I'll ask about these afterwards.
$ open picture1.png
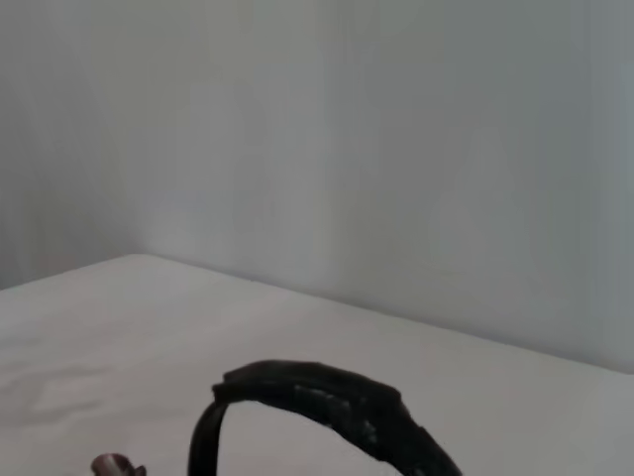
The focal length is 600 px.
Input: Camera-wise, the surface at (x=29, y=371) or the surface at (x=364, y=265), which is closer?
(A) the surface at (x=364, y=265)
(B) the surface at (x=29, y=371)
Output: (B)
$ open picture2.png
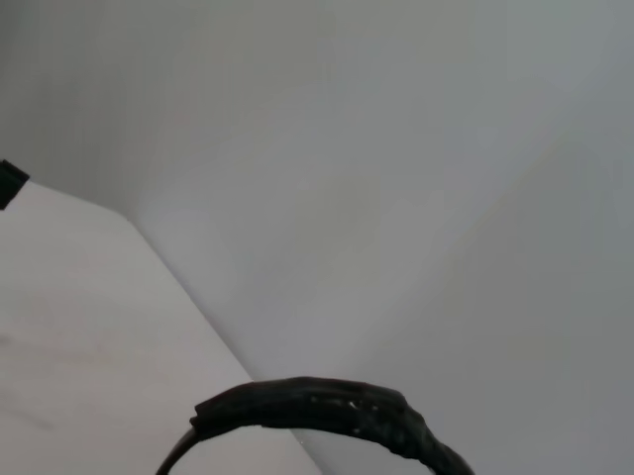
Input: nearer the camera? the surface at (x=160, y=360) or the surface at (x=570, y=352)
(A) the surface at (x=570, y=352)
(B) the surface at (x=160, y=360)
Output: (A)
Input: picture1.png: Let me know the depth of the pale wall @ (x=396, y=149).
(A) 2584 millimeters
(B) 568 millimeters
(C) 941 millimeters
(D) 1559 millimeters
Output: (B)
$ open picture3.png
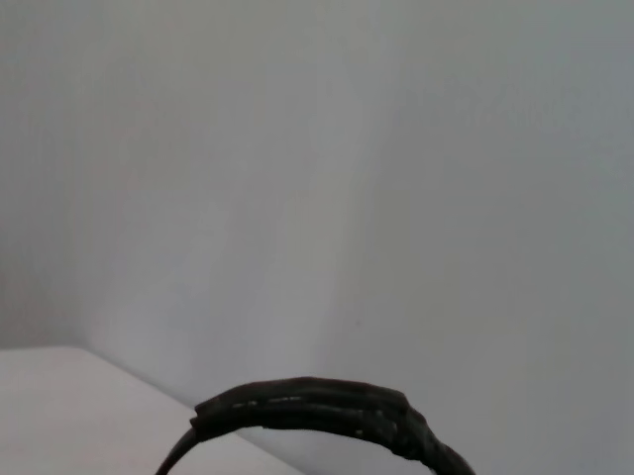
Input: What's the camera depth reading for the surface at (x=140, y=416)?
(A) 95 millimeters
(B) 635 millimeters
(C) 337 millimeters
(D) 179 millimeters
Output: (B)
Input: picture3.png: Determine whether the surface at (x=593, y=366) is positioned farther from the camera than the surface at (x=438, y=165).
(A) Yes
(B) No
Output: (B)
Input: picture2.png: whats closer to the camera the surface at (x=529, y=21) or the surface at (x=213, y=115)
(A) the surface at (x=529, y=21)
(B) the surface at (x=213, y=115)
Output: (A)
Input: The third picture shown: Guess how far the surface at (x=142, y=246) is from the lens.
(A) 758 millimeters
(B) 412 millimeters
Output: (A)
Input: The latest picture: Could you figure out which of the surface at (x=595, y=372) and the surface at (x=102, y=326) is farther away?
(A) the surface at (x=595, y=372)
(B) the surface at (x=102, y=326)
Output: (B)
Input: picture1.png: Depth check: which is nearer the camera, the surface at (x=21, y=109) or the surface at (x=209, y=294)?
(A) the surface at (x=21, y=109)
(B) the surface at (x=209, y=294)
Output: (B)
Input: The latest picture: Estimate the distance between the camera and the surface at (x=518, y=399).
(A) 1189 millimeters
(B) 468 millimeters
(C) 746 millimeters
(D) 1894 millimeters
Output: (B)
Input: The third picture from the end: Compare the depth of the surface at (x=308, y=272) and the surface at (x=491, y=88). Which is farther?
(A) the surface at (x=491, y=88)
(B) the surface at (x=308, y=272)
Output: (B)
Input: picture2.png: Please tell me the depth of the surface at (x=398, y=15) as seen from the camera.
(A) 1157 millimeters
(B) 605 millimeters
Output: (B)
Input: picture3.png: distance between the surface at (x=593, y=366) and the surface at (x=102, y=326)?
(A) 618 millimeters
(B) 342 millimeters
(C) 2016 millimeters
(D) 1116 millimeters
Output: (A)
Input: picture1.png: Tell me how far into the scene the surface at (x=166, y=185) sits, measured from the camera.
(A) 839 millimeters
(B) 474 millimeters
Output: (A)
